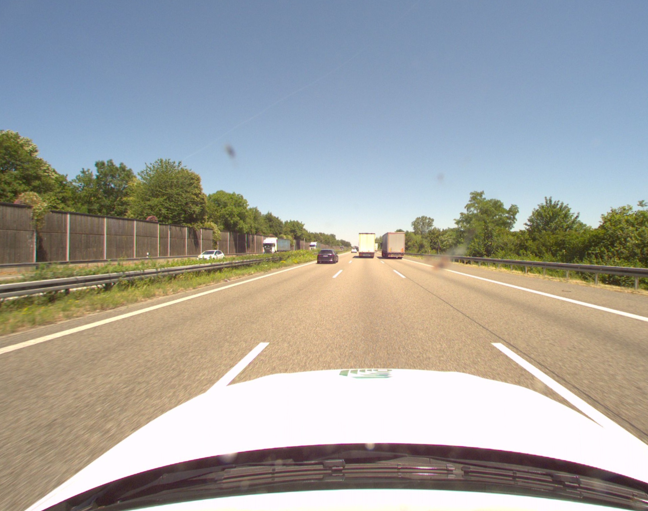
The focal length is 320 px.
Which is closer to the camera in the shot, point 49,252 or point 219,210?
point 49,252

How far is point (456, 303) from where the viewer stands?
856cm

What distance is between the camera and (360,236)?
49.9 meters

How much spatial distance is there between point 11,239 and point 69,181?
151 ft

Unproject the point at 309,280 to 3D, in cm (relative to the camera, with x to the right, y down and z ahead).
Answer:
(-63, 120, 1617)

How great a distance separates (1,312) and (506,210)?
158 feet

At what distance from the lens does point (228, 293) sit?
38.8ft

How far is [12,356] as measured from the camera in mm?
5424

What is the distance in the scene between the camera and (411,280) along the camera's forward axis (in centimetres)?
1523

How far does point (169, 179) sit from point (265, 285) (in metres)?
45.4

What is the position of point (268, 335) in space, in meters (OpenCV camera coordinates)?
(-0.93, 1.39, 5.91)

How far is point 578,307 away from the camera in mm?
7456

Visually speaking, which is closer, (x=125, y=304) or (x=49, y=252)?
(x=125, y=304)

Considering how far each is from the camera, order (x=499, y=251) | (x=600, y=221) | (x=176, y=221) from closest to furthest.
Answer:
(x=600, y=221) < (x=499, y=251) < (x=176, y=221)

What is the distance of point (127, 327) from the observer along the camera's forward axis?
23.6 feet

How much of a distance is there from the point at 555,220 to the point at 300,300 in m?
25.9

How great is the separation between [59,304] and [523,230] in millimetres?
34365

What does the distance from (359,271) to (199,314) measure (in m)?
14.8

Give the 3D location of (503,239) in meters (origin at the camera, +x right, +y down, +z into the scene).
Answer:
(18.61, -1.61, 31.49)

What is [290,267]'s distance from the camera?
2725 cm

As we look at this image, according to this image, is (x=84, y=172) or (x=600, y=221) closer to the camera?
(x=600, y=221)

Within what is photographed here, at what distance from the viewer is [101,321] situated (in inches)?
307

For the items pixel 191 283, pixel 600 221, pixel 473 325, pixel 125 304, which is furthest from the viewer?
pixel 600 221
